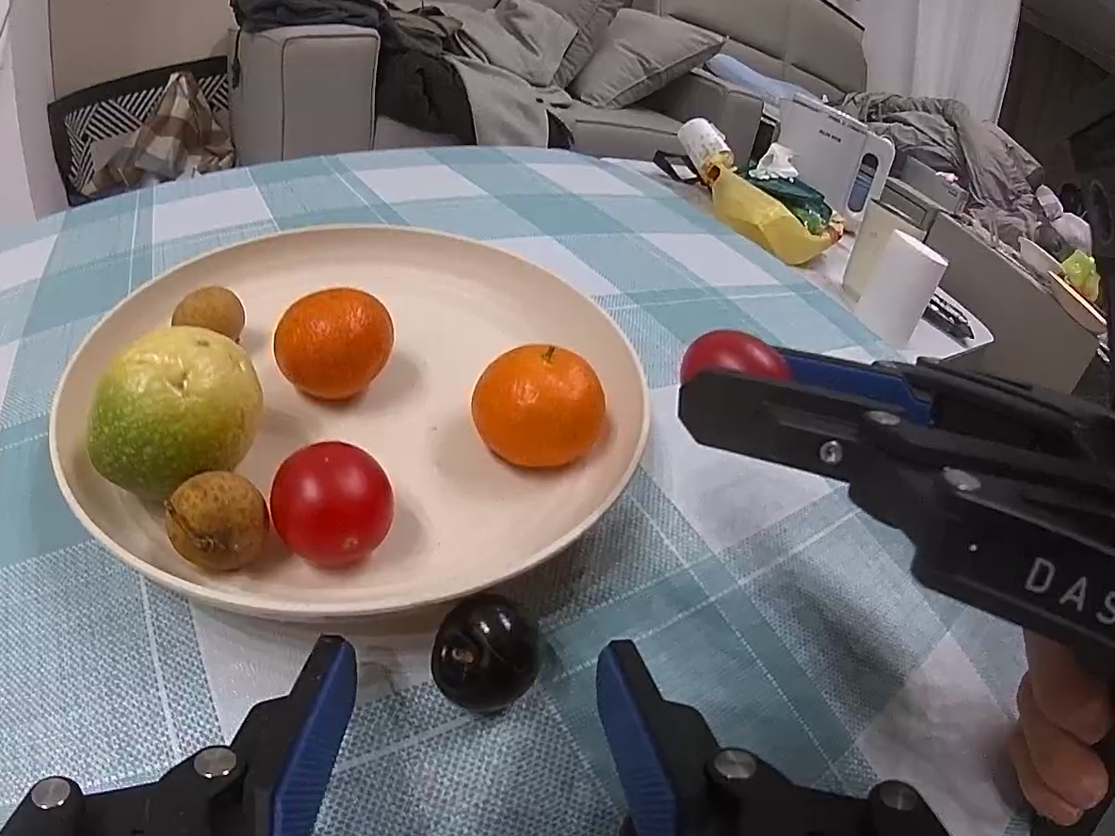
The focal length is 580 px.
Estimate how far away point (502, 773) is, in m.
0.122
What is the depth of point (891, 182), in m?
0.842
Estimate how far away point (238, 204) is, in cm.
32.0
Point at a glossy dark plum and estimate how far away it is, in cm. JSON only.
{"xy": [485, 652], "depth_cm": 11.9}
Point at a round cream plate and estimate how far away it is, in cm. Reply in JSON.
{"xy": [585, 324], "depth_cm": 21.1}
